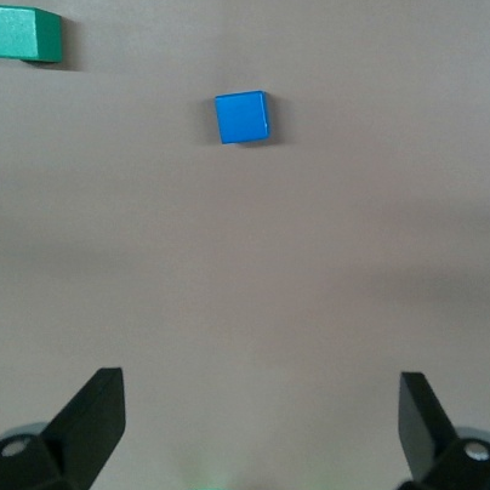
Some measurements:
measured depth of the blue block at [241, 112]	483 mm
Tool tip up/down in camera frame to the blue block at [241, 112]	up
lateral gap to the blue block at [241, 112]	left: 44 mm
